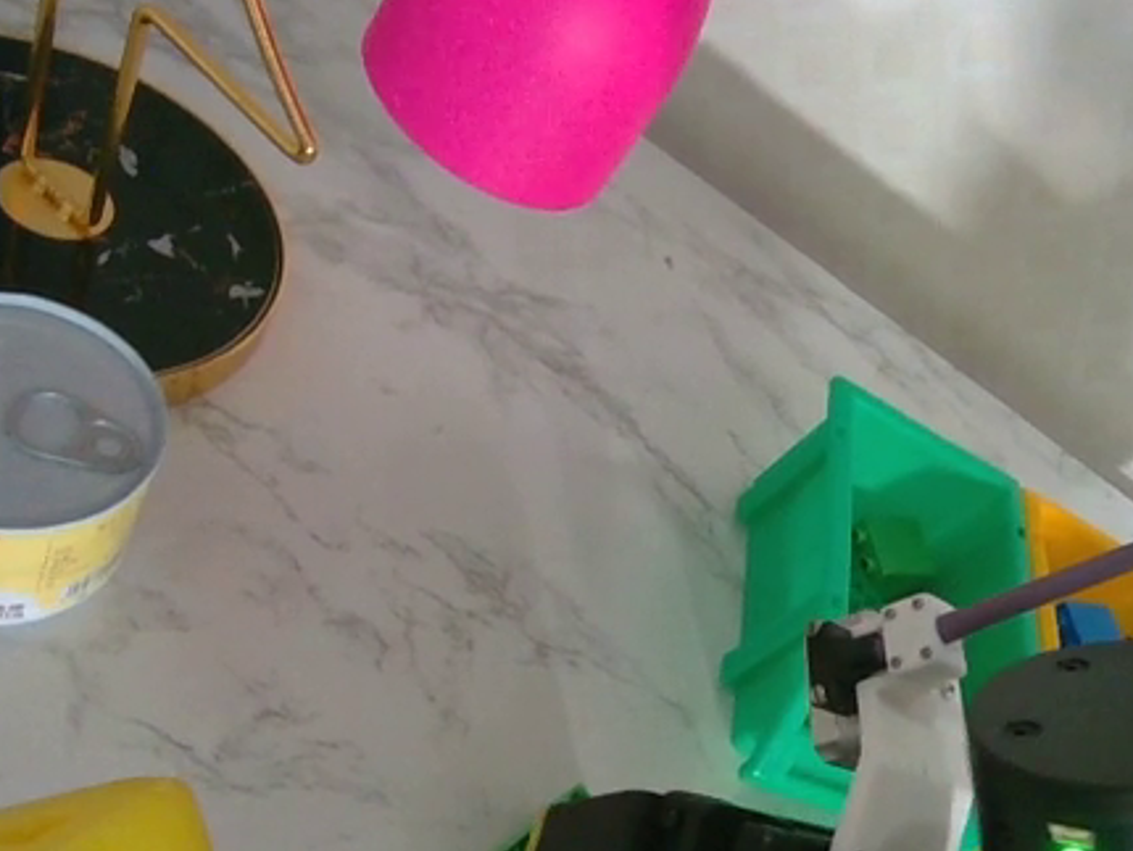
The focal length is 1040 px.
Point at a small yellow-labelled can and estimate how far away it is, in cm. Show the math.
Position in the image: (19, 417)
Endpoints: (21, 296), (21, 623)
Size in the image = 623 − 296 = 327 px
Physical size ≈ 9.3 cm
Distance from the camera = focal length × physical size / size in the image = 1040 × 9.3 / 327 = 29.6 cm
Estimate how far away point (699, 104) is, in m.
0.621
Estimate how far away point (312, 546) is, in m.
0.370
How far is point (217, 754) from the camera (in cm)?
31.8
